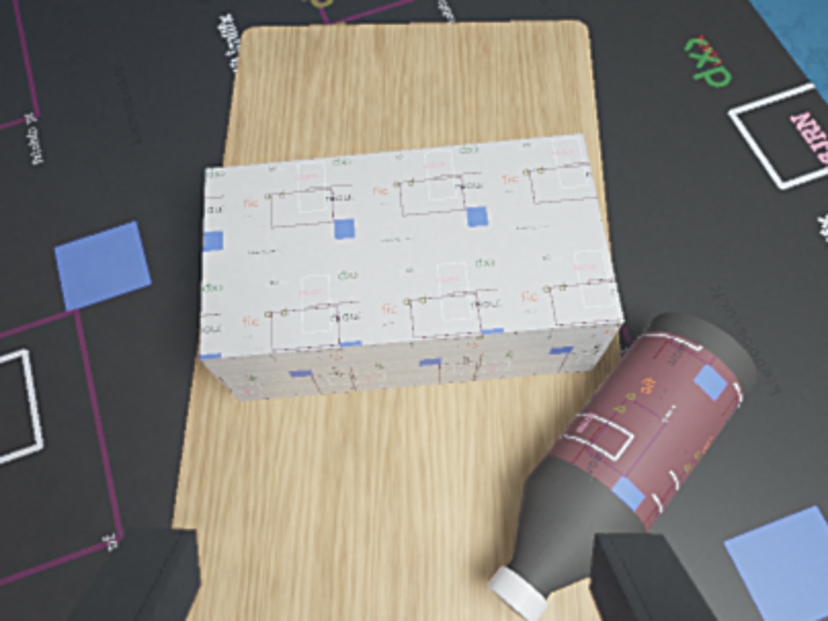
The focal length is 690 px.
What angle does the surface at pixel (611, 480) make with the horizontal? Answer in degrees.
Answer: 1
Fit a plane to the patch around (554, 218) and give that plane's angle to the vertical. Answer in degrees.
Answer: 90
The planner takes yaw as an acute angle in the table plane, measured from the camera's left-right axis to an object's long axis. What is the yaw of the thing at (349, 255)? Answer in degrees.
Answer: 5
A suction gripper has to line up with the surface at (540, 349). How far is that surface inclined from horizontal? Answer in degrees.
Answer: 90
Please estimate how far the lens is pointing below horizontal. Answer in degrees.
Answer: 66
